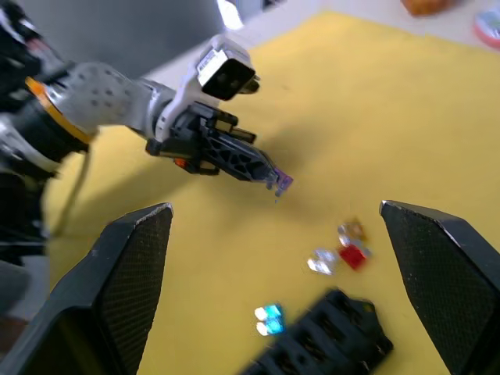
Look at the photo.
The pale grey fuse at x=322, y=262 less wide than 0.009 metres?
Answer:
No.
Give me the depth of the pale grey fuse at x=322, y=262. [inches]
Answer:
9.5
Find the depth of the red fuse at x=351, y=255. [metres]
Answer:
0.235
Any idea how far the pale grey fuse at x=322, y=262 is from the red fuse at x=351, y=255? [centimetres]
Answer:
2.3
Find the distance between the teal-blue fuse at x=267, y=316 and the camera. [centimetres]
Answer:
22.5
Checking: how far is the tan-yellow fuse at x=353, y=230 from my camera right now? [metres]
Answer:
0.248
